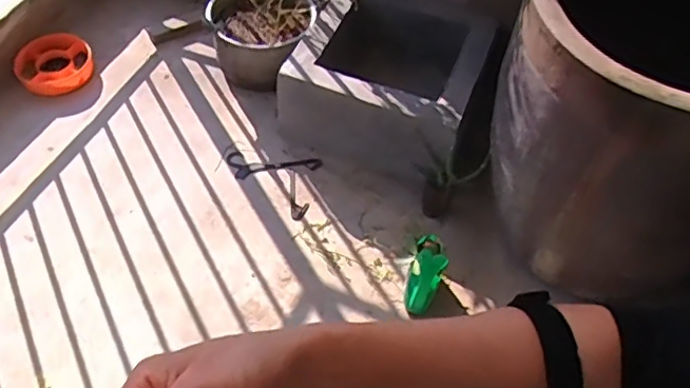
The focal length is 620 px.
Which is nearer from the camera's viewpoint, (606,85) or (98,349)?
(606,85)

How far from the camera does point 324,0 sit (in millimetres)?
1933

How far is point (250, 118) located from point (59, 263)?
71.5cm

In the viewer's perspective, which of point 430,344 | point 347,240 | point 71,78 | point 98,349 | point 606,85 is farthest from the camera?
point 71,78

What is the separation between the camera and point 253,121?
1968mm

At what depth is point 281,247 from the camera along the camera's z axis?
1.691 m

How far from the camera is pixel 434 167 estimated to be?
158.3cm

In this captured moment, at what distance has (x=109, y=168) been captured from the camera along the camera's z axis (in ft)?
6.237

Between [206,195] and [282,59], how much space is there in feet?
1.514

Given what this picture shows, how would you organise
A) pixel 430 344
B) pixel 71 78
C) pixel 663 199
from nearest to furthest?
pixel 430 344
pixel 663 199
pixel 71 78

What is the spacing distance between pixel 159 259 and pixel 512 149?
942 millimetres

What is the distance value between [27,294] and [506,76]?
1.286 m

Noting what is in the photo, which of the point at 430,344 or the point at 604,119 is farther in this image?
the point at 604,119

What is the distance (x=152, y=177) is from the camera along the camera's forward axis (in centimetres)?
183.7

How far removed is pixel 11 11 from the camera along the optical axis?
6.506 feet

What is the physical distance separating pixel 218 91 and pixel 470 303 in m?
1.052

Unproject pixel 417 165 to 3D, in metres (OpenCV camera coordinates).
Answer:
(0.196, -0.079, 1.711)

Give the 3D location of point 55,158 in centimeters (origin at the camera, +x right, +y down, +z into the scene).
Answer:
(-90.3, -11.0, 189.0)

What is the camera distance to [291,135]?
73.45 inches

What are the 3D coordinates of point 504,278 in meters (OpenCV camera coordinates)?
(0.416, 0.222, 1.657)

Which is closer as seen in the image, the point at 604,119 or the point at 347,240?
the point at 604,119

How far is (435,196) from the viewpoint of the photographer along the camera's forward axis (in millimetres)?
1720

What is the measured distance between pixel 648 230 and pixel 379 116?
697 millimetres
